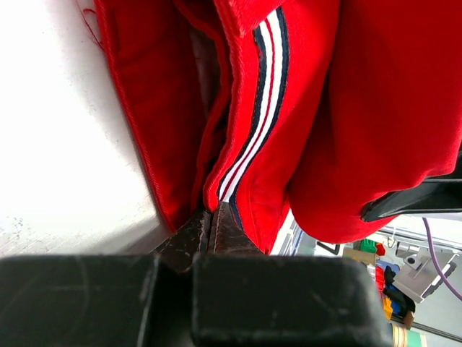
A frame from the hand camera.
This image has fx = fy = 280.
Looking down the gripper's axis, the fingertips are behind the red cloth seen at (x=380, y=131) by 0.6 inches.
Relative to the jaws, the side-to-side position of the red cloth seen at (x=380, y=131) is 3.0 inches to the right.
